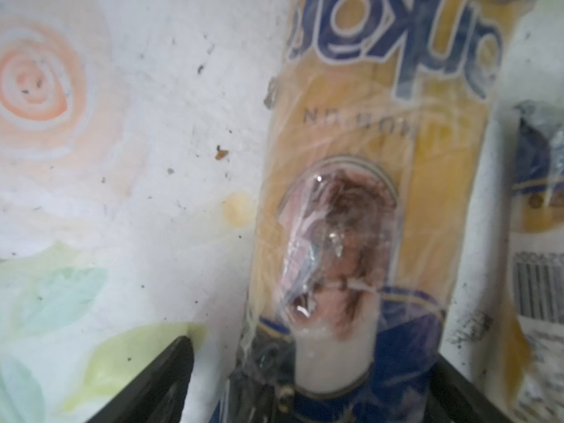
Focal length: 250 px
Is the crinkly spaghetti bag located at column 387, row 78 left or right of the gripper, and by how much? right: 2.1 centimetres
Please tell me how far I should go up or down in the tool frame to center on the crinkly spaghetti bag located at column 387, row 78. up: 8.8 centimetres
